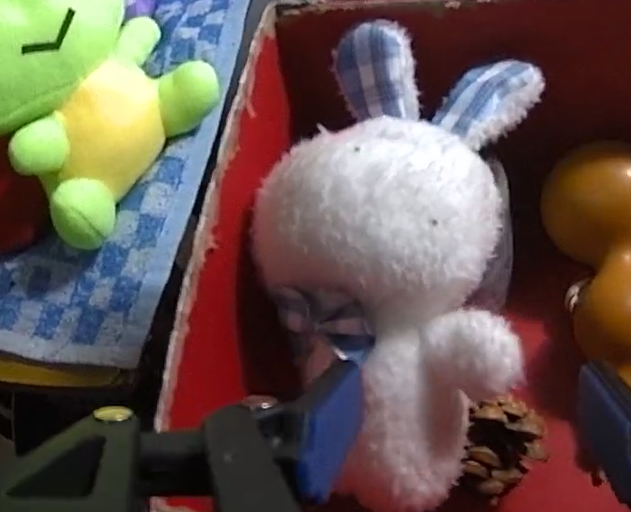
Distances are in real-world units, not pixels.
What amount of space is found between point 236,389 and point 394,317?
0.055 m

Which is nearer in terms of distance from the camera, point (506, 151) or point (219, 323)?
point (219, 323)

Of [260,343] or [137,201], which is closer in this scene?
[260,343]

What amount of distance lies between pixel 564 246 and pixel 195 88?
0.833 feet

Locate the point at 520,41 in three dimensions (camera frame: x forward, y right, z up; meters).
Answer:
(0.237, 0.076, 0.082)

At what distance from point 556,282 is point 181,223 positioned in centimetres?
22.3

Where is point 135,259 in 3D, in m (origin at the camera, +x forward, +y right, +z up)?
(0.392, -0.109, -0.003)

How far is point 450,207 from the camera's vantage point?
0.619 feet

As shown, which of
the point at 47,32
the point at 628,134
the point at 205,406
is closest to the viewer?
the point at 205,406

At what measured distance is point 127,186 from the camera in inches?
16.01

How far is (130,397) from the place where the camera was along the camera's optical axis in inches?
14.49

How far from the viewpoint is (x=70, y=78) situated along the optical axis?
36.0 centimetres

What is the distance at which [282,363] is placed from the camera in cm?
24.0

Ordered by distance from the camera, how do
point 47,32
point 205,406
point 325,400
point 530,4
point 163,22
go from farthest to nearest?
point 163,22 > point 47,32 > point 530,4 > point 205,406 > point 325,400

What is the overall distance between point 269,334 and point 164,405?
70 millimetres

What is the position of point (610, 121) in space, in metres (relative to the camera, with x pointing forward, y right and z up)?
(0.261, 0.125, 0.058)

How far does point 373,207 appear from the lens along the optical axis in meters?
0.186

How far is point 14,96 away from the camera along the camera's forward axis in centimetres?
34.1

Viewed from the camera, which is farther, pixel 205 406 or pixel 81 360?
pixel 81 360

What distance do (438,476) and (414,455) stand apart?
1.1cm

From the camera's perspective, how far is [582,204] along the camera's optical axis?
25.7 cm

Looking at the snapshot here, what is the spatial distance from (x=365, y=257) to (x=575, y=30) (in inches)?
4.94

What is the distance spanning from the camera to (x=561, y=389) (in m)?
0.264
